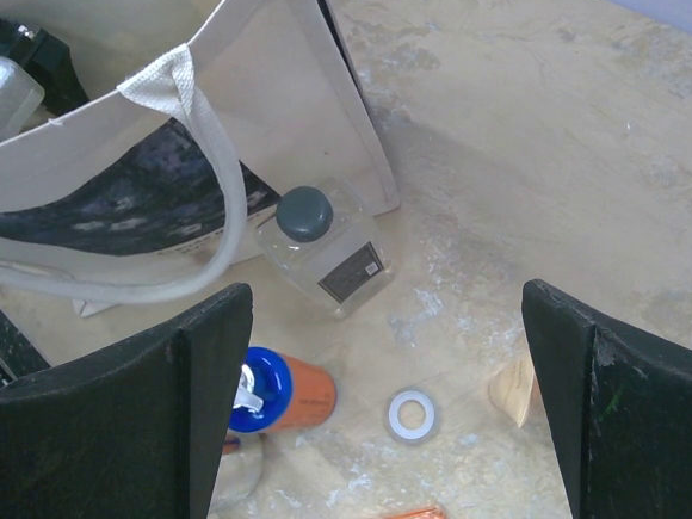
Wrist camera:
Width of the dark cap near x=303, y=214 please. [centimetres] Approximately 3.5 centimetres
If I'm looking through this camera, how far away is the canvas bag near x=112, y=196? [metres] Approximately 0.297 metres
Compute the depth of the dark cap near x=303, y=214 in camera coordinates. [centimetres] Approximately 29.9 centimetres
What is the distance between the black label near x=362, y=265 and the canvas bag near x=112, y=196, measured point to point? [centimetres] Approximately 18.1 centimetres
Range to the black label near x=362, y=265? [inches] Approximately 14.8 inches
